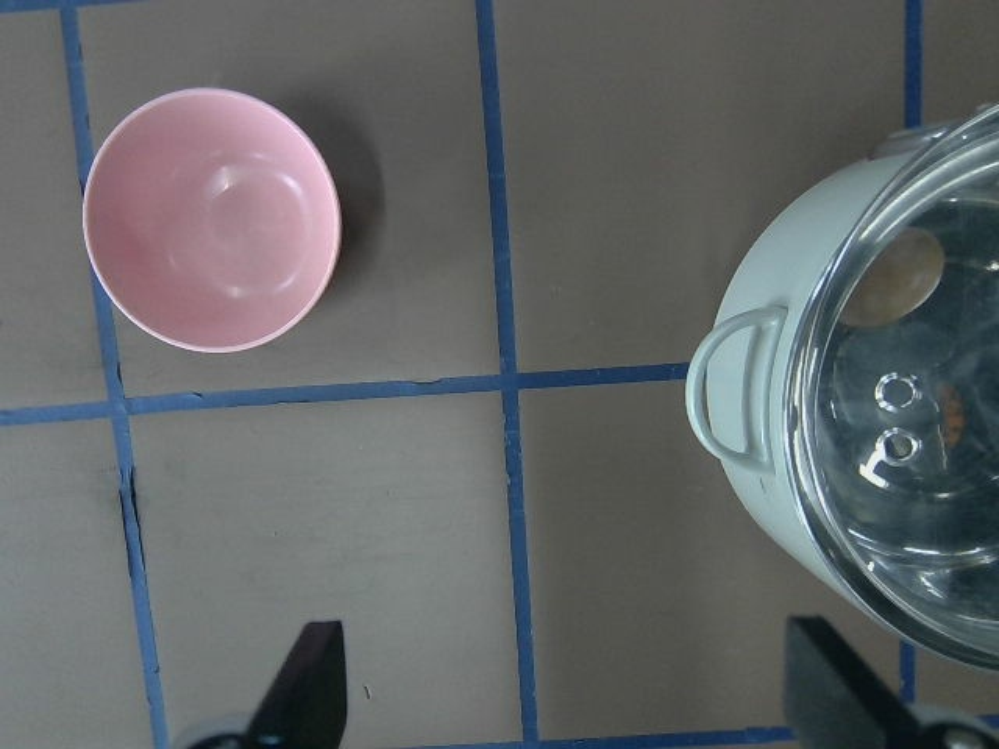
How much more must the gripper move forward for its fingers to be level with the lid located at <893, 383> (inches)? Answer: Still 9.3 in.
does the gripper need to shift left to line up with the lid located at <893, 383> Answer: Nope
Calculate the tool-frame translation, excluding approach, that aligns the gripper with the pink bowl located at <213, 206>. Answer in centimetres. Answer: Go 18.1 cm left and 12.8 cm up.
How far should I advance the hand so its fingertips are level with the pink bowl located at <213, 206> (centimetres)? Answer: About 27.3 cm.
